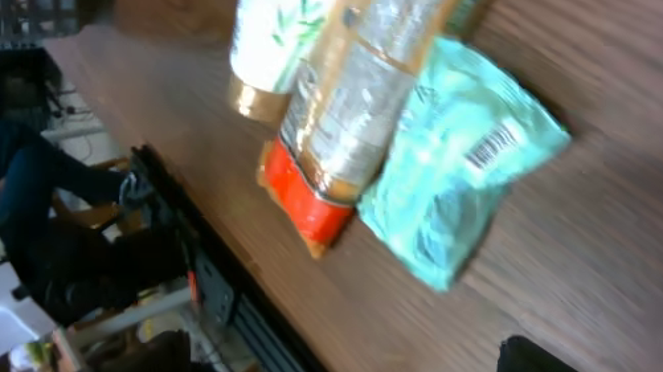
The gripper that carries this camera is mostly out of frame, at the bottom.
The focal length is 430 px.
fingertip-to-packet at (x=477, y=135) distance: 14.0cm
